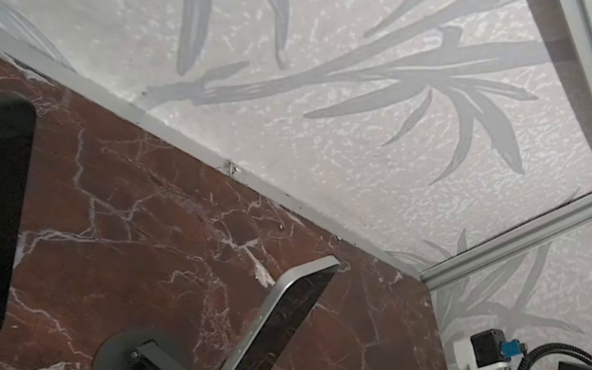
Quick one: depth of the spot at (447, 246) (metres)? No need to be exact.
The spot at (447, 246) lies at roughly 0.87 metres from the camera.
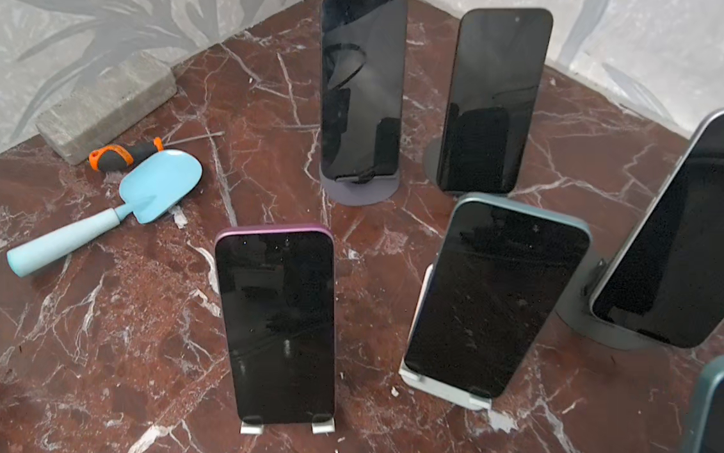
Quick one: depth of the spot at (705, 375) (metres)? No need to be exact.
The spot at (705, 375) lies at roughly 0.20 metres from the camera.
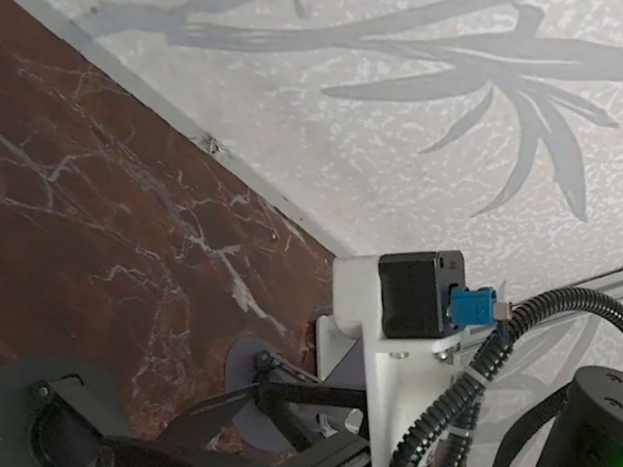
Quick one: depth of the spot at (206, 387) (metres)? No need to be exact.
The spot at (206, 387) lies at roughly 0.44 metres from the camera.
